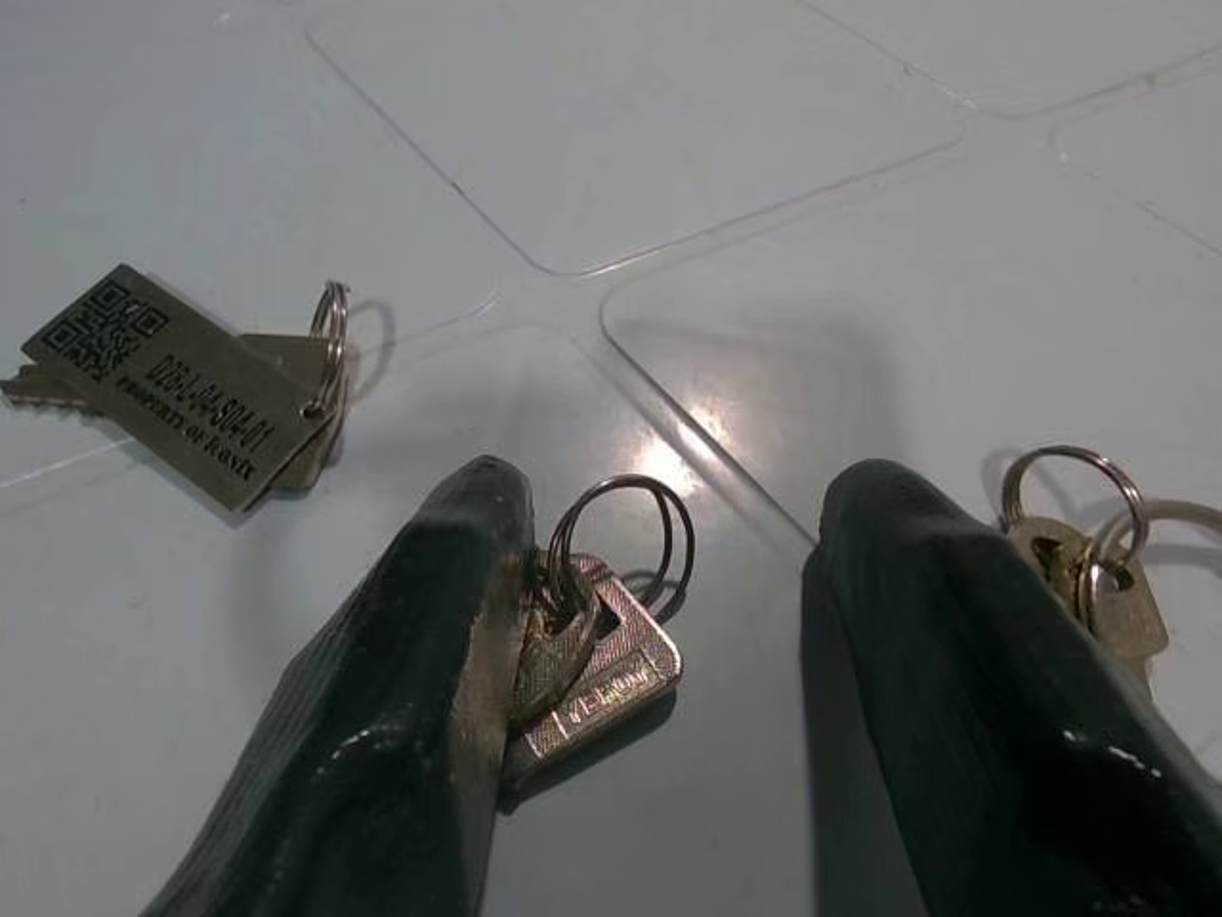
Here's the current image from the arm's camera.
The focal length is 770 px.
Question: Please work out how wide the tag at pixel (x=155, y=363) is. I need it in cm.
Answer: To fit around the tag at pixel (x=155, y=363), the fingers should spread 2.1 centimeters.

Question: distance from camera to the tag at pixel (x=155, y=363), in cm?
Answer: Looking through the camera, the tag at pixel (x=155, y=363) is about 11.7 centimeters away.

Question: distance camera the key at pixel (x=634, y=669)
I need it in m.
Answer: The range from the camera to the key at pixel (x=634, y=669) is 0.089 meters.

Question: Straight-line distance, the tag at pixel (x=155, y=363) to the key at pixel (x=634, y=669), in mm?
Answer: From the tag at pixel (x=155, y=363) to the key at pixel (x=634, y=669) it is 86 millimeters.

